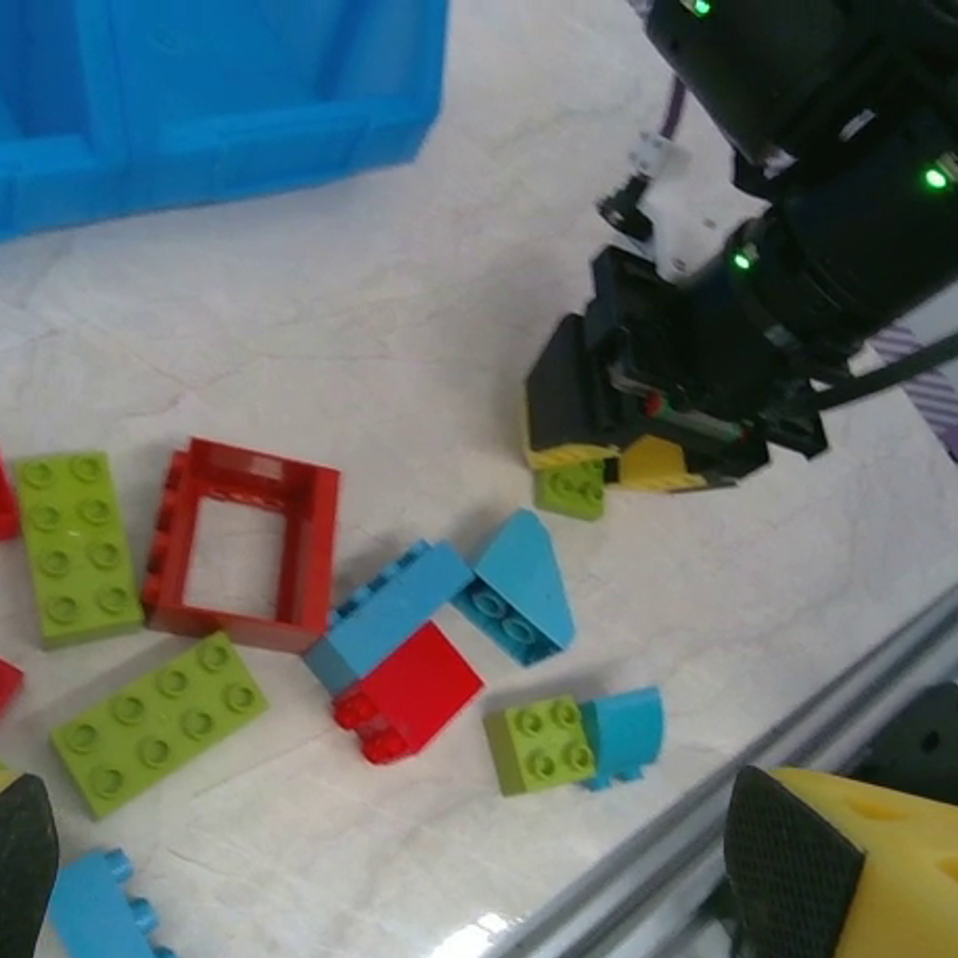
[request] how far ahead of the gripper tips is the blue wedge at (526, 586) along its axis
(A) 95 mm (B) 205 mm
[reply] B
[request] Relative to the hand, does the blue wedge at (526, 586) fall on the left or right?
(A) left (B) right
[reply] B
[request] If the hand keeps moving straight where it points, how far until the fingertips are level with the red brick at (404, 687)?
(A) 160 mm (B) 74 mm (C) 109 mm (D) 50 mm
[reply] A
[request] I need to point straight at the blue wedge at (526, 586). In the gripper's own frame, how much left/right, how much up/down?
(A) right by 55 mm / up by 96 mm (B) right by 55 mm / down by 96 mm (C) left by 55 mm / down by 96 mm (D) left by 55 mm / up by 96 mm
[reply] B
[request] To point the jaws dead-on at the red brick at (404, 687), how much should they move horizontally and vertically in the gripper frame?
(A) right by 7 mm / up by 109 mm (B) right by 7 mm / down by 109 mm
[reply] B
